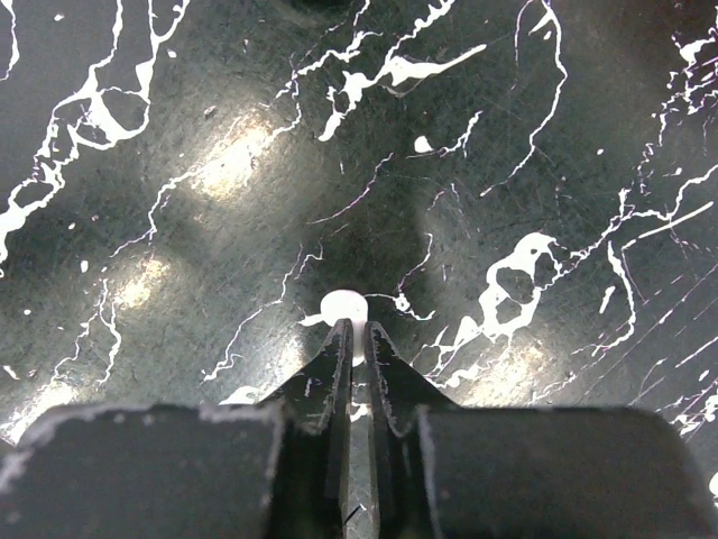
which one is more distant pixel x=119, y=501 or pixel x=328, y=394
pixel x=328, y=394
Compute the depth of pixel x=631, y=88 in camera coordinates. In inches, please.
6.0in
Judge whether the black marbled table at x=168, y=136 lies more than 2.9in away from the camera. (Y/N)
Y
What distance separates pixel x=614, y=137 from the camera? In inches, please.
6.1in
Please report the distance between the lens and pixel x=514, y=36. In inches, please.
5.9in
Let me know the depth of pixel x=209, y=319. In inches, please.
6.6in
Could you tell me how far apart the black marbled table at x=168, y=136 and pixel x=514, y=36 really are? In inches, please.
4.9in
